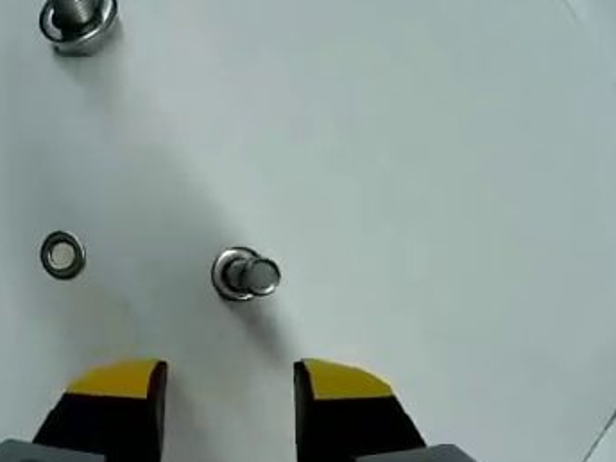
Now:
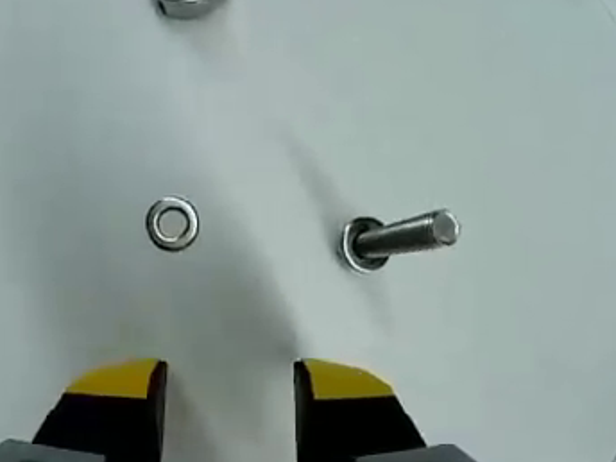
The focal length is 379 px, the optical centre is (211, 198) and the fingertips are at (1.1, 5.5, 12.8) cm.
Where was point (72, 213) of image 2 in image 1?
out of view
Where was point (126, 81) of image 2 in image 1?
[26, 121]
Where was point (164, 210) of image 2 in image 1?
[55, 243]
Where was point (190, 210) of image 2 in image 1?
[76, 242]
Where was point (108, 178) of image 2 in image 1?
[11, 214]
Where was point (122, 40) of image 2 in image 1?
[24, 79]
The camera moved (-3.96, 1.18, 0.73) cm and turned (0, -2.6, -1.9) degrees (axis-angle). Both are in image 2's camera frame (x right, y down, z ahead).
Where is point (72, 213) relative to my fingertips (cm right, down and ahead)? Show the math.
In image 1: out of view, so can't triangulate
Estimated depth ≈ 14.2 cm
Right of the camera ≈ -5.5 cm
Down from the camera ≈ 0.6 cm
Offset = (right, down, depth) − fingertips = (-5.5, 0.6, 14.2) − (1.1, 5.5, 12.8) = (-6.6, -4.9, 1.4) cm
Would the fingertips close on that exact spot? no
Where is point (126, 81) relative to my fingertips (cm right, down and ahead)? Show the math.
In image 1: (26, 121)
Lens distortion: too large to triangulate
Estimated depth ≈ 15.3 cm
Right of the camera ≈ -3.6 cm
Down from the camera ≈ -5.0 cm
Offset = (right, down, depth) − fingertips = (-3.6, -5.0, 15.3) − (1.1, 5.5, 12.8) = (-4.7, -10.5, 2.5) cm
Would the fingertips close on that exact spot? no
